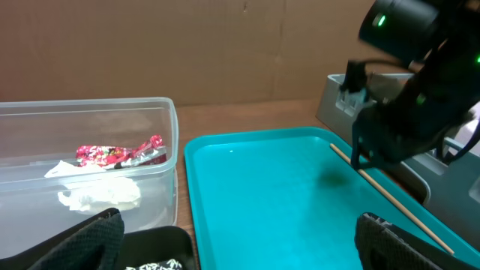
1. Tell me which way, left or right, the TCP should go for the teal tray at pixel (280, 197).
Right
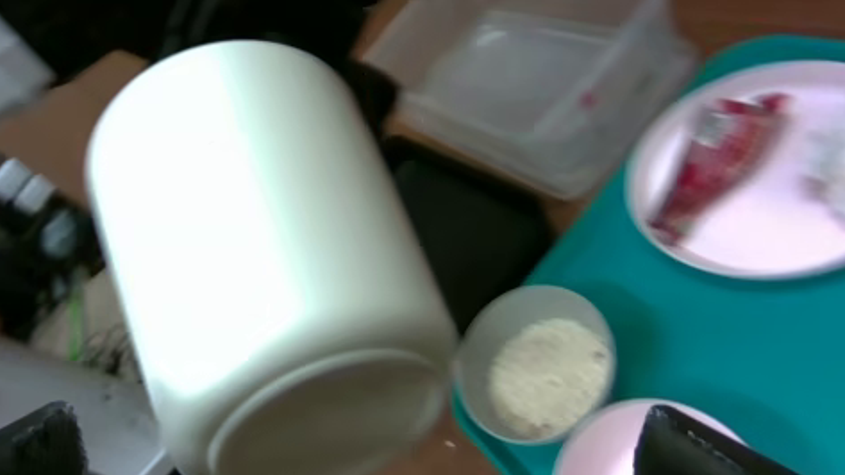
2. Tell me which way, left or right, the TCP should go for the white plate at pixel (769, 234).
Right
